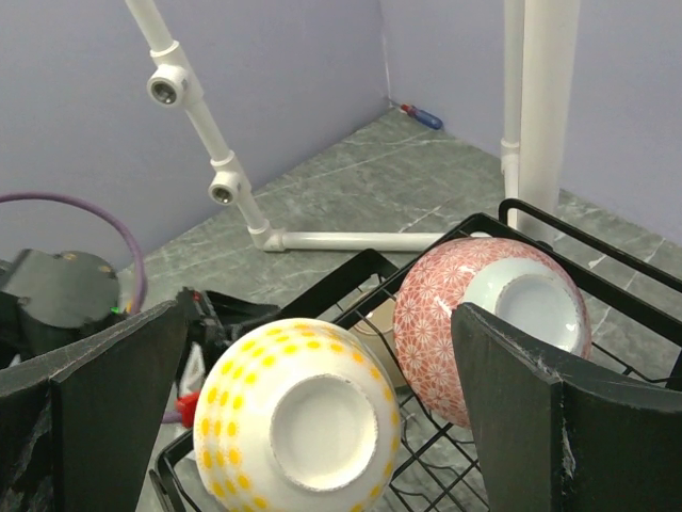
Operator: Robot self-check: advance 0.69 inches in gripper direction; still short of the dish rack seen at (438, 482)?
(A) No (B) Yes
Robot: (B) Yes
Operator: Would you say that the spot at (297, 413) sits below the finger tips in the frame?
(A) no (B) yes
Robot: (B) yes
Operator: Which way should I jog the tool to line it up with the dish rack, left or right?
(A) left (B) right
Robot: (B) right
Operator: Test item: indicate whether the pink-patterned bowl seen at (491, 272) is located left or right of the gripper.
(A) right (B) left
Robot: (A) right
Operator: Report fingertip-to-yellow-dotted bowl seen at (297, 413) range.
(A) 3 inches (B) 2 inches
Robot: (A) 3 inches
